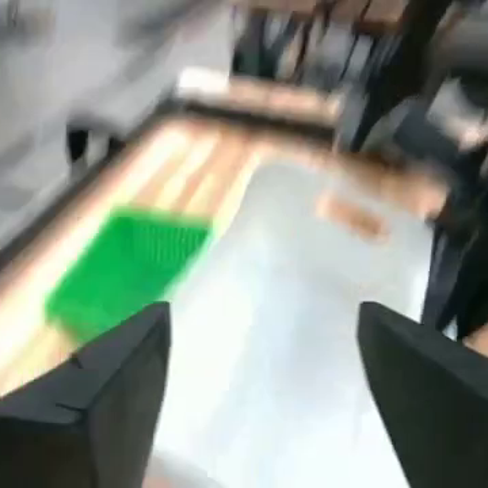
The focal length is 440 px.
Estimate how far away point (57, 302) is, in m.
0.39
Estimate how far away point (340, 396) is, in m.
0.39
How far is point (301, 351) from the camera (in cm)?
42.3
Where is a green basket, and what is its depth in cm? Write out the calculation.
Position in the image: (143, 248)
Edge pixels: (91, 242), (161, 296)
Apparent span = sqrt((161 - 91)^2 + (296 - 242)^2) = 88 px
Physical span ≈ 8.9 cm
Distance from the camera = focal length * physical span / apparent span = 440 * 8.9 / 88 = 44.5 cm
